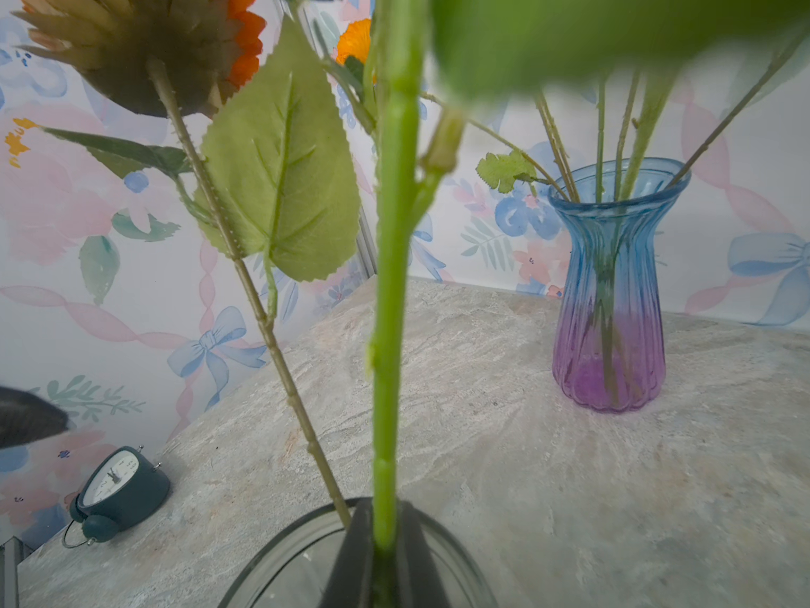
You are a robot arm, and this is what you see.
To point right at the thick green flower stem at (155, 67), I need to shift 94 mm left and 108 mm up.
